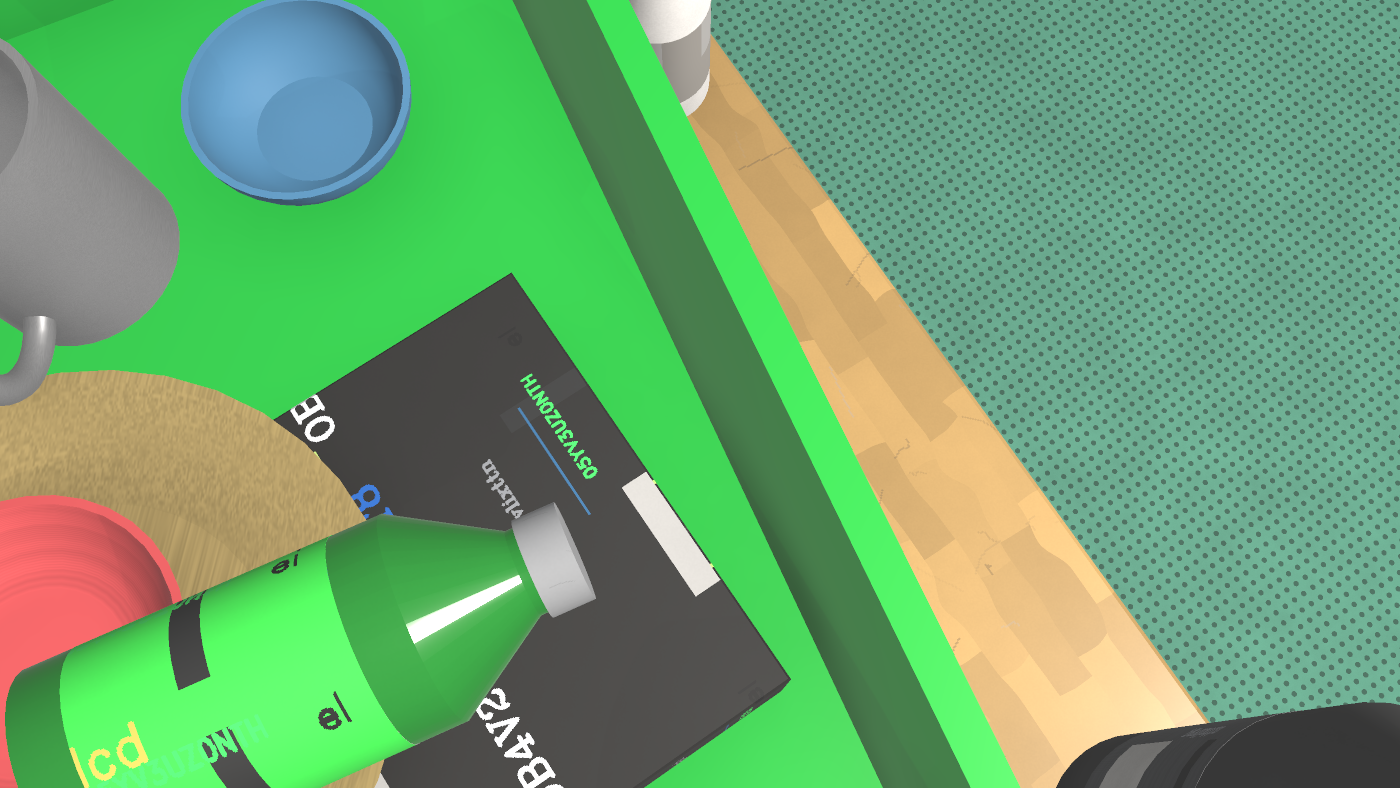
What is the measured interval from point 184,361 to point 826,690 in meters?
0.291

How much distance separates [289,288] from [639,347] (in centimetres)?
14.8

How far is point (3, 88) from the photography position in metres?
0.440

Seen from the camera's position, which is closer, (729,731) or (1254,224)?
(729,731)

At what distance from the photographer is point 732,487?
21.37 inches

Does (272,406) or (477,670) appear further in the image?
(272,406)

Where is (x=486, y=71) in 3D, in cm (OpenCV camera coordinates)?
(-9.3, -14.1, 59.5)

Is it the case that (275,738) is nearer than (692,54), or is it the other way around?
(275,738)

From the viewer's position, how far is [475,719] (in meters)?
0.460

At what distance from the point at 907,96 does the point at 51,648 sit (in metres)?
1.101

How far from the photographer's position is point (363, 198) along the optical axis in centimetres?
57.7

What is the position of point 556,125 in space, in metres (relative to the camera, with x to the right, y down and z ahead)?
(-0.062, -0.116, 0.587)

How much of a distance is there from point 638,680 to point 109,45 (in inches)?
14.60

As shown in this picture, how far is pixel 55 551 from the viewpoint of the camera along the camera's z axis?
450 mm

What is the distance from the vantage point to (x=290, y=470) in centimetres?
45.8

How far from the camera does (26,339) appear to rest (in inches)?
17.64

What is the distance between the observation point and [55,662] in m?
0.366
